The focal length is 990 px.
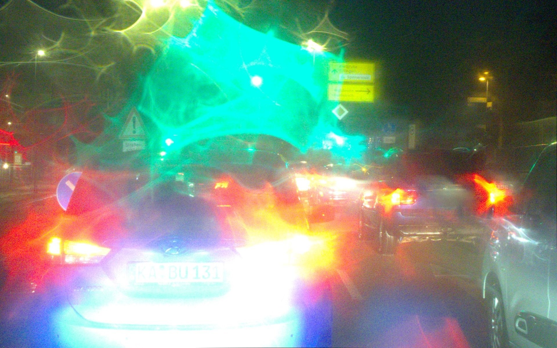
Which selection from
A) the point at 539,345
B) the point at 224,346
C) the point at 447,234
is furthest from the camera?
the point at 447,234

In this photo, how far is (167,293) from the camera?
5.25m

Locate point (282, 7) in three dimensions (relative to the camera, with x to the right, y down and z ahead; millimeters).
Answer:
(284, -7811, 48070)

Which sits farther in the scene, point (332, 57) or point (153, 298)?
point (332, 57)

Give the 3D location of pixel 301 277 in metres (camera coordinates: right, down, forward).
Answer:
(0.13, 0.56, 5.27)

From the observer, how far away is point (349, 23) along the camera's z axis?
1893 inches

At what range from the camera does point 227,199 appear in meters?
5.33

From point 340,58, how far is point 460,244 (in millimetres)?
33817

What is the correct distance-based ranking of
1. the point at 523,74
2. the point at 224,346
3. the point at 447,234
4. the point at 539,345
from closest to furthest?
the point at 224,346 < the point at 539,345 < the point at 447,234 < the point at 523,74

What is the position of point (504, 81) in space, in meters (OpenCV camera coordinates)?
(10.52, -4.07, 45.89)

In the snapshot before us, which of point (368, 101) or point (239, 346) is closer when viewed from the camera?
point (239, 346)

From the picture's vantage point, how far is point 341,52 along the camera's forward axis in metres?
48.2

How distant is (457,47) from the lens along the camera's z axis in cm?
4749

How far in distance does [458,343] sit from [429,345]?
299 millimetres

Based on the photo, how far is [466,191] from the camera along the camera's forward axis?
1514 centimetres

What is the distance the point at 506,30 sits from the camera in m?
46.6

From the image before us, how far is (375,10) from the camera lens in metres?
47.9

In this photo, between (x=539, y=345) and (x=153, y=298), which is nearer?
(x=153, y=298)

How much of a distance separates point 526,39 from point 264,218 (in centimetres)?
4285

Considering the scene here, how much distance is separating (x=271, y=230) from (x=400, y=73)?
43632 millimetres

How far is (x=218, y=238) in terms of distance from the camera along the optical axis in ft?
17.3

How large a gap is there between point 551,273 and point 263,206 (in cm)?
191

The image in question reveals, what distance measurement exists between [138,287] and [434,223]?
34.1 ft
